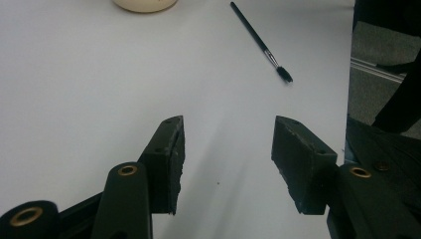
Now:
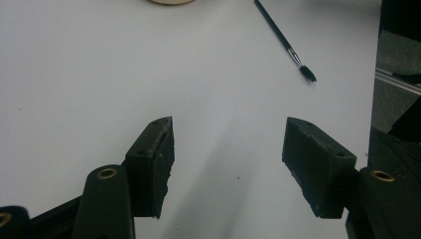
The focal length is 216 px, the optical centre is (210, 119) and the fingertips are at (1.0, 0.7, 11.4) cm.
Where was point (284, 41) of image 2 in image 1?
[260, 42]
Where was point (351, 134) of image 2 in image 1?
[329, 132]
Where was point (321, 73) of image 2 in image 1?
[296, 73]
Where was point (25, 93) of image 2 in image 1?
out of view
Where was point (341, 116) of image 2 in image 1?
[318, 114]
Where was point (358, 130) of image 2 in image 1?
[336, 127]
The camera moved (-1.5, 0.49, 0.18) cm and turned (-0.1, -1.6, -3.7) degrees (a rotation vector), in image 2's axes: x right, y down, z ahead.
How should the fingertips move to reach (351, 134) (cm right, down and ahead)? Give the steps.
Same point in image 1: (329, 132)
Lens distortion: small, but there's too little parallax to triangulate reliably
Depth ≈ 20.9 cm
Right of the camera ≈ 13.8 cm
Down from the camera ≈ 1.5 cm
From the fingertips = (right, down, depth) - fingertips = (13.8, 1.5, 20.9) - (1.0, 0.7, 11.4) = (12.8, 0.8, 9.5) cm
Between the fingers? no
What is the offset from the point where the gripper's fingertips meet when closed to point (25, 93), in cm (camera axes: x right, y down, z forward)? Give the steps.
Same point in image 1: out of view, so can't triangulate
Depth ≈ 20.8 cm
Right of the camera ≈ -18.0 cm
Down from the camera ≈ -2.6 cm
From the fingertips = (right, down, depth) - fingertips = (-18.0, -2.6, 20.8) - (1.0, 0.7, 11.4) = (-19.0, -3.3, 9.4) cm
Between the fingers? no
